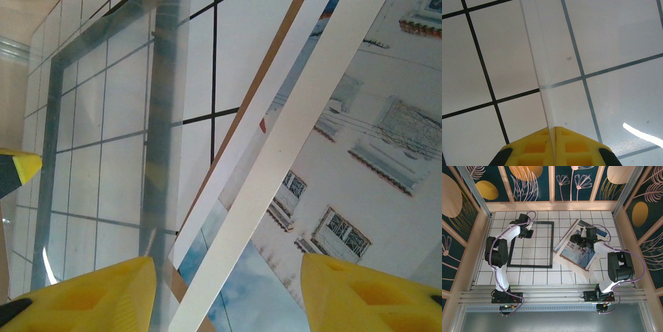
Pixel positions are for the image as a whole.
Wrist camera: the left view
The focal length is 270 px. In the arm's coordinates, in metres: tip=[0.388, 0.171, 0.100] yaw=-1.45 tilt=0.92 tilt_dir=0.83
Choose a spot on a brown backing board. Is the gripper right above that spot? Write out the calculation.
Brown backing board: pixel (230, 133)
Spot straight below the gripper: (324, 248)
Error right in the picture ~ -0.063 m
Error up in the picture ~ 0.083 m
Picture right, in the arm's axes = (cos(yaw), sin(yaw)) = (cos(-1.45), sin(-1.45)) = (0.121, -0.993)
Picture up, in the arm's axes = (-sin(yaw), cos(yaw)) = (0.993, 0.121)
Move = error right * picture right + error up * picture up = -0.063 * (0.121, -0.993) + 0.083 * (0.993, 0.121) = (0.075, 0.073) m
New position = tip + move = (0.388, 0.171) + (0.075, 0.073) = (0.463, 0.244) m
Length of the move = sqrt(0.075**2 + 0.073**2) = 0.105 m
Lined up (within 0.02 m)? 0.105 >= 0.02, so no
